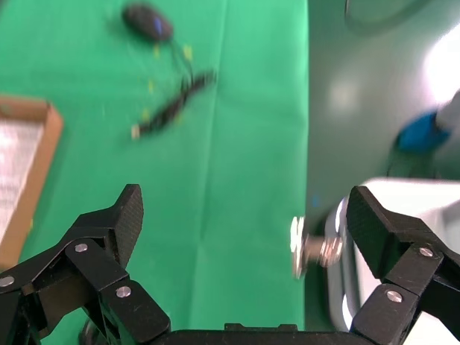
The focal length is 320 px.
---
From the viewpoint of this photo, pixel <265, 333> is 7.1 centimetres away.
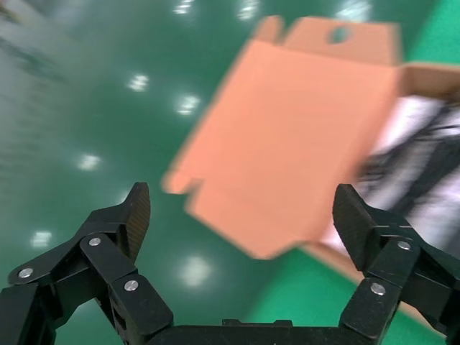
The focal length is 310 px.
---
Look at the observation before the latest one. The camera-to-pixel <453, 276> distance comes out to 10.4 centimetres.
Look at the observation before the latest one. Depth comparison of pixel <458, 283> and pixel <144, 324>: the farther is pixel <458, 283>.
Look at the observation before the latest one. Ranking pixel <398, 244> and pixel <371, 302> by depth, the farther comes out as pixel <398, 244>.
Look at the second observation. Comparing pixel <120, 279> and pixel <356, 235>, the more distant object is pixel <356, 235>.
